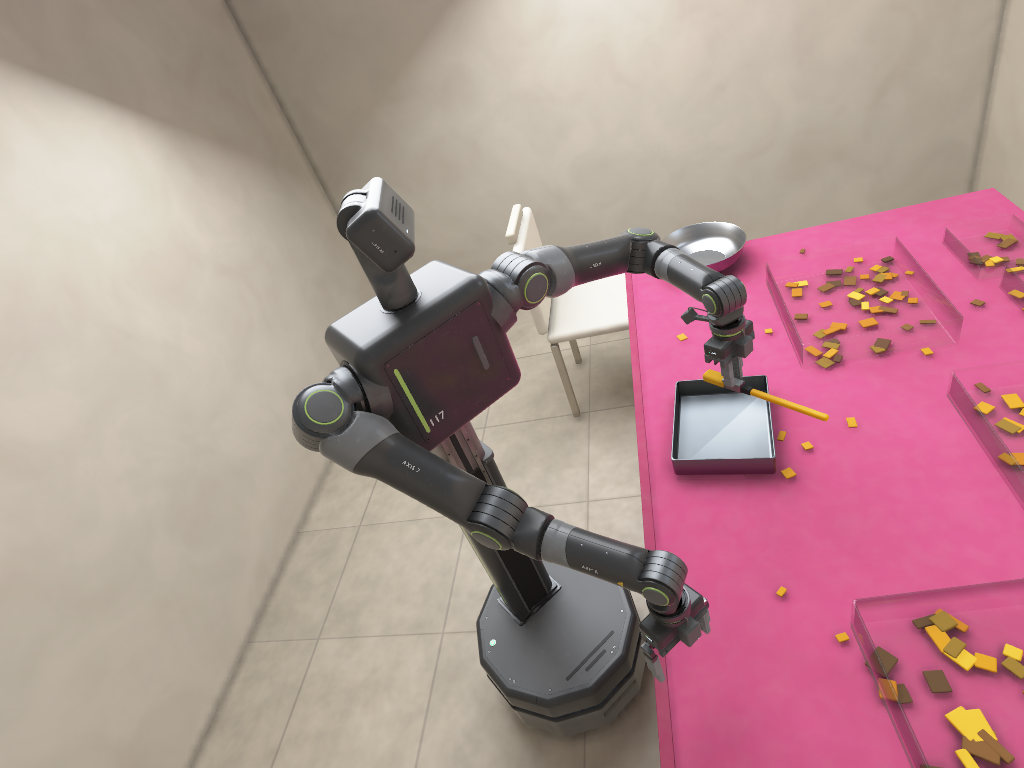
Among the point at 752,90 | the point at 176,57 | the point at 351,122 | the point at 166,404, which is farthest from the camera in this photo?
the point at 351,122

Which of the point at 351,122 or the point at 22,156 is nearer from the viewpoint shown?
the point at 22,156

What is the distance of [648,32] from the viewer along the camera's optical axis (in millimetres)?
2886

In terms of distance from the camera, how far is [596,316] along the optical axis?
8.452 ft

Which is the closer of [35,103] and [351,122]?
[35,103]

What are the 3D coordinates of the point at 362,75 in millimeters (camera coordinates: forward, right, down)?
(3159, -808, -1666)

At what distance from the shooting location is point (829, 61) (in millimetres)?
2882

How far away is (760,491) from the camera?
1382mm

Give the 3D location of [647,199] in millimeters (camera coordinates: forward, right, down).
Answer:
(3431, 795, -1083)

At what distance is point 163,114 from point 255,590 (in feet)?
6.824

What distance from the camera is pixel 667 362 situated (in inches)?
72.11

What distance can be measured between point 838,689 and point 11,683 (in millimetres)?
2082

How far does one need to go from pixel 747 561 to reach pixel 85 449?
2.042 metres

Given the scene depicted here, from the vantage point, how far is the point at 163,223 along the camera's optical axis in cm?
239.4

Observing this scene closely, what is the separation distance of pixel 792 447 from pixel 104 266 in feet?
7.668

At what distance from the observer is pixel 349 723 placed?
2052 millimetres

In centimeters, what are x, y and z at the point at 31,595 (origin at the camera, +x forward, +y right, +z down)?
(171.4, -140.8, 62.0)

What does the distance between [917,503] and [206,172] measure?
294.2 centimetres

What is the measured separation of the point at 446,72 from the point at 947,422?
281.4 centimetres

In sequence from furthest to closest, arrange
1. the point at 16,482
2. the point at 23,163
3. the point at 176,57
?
the point at 176,57 → the point at 23,163 → the point at 16,482

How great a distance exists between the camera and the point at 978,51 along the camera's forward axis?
2789 mm

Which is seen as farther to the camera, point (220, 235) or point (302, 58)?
point (302, 58)

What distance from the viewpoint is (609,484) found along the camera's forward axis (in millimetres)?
2503
